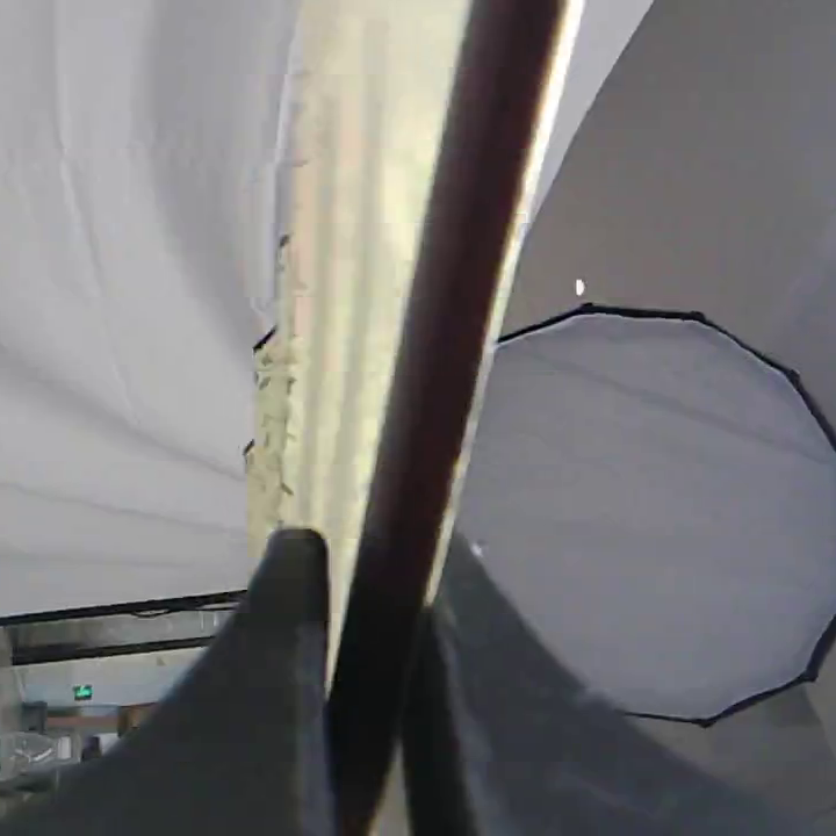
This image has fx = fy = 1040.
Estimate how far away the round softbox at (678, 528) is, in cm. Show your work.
Actual span: about 86.7 cm
Opposite edges: (540, 324), (786, 686)
Span in the image = sqrt((786 - 540)^2 + (686 - 324)^2) = 438 px
Distance = focal length * actual span / span in the image = 1040 * 86.7 / 438 = 205.9 cm
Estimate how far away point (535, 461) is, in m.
2.20
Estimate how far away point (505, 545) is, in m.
2.13
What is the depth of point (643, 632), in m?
2.06
